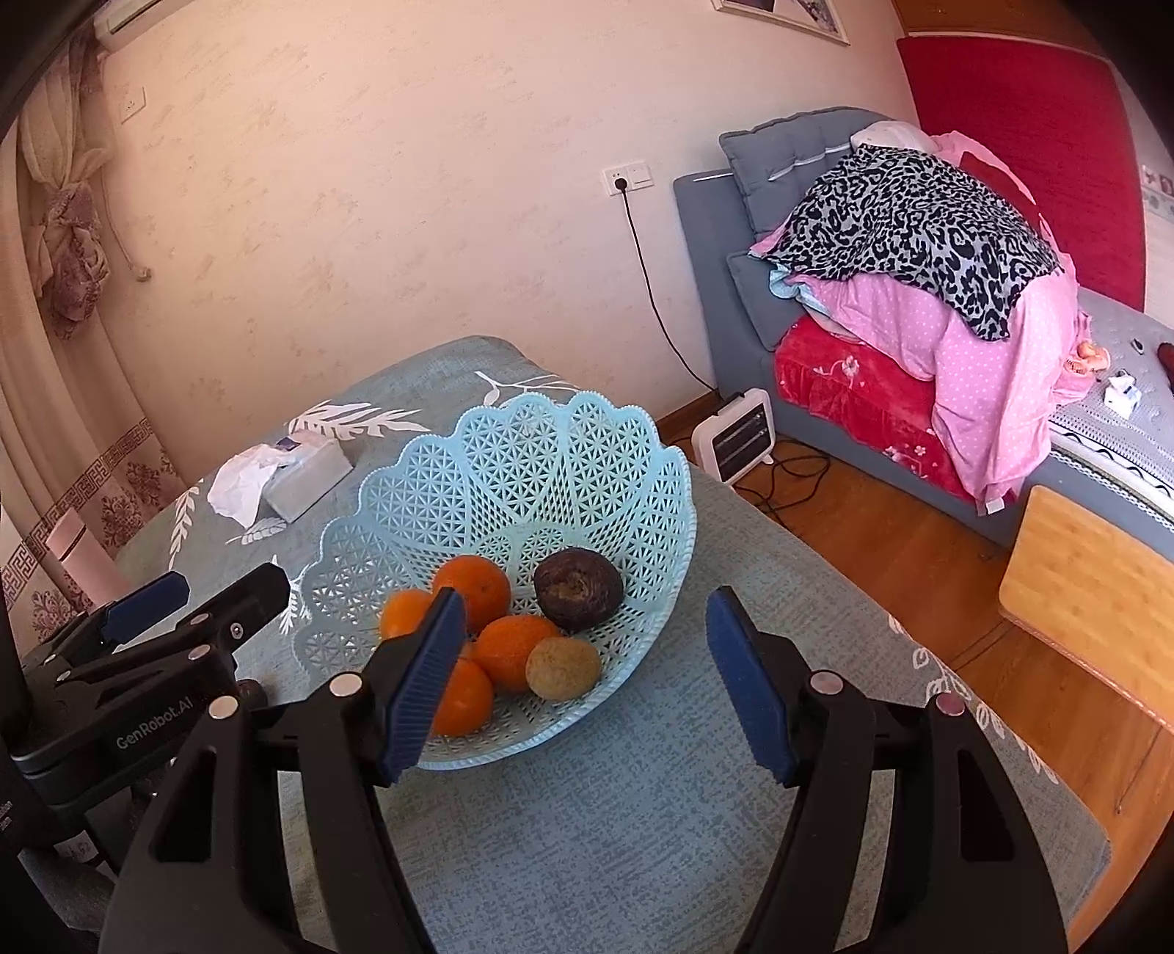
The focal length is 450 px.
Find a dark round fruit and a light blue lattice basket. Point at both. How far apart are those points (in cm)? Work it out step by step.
Dark round fruit: pixel (578, 589), depth ~ 19.9 cm
Light blue lattice basket: pixel (551, 419), depth ~ 27.0 cm
Offset in the image plane ~ 8.8 cm
Depth offset = 27.0 - 19.9 = 7.1 cm
Distance = sqrt(offset in the image plane**2 + depth offset**2) = sqrt(8.8**2 + 7.1**2) = 11.3 cm
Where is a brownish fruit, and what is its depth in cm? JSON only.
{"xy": [563, 666], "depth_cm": 15.2}
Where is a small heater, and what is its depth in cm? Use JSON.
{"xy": [734, 441], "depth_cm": 128.0}
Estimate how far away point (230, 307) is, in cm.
80.9
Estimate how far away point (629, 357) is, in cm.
142.6
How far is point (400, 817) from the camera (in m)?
0.149
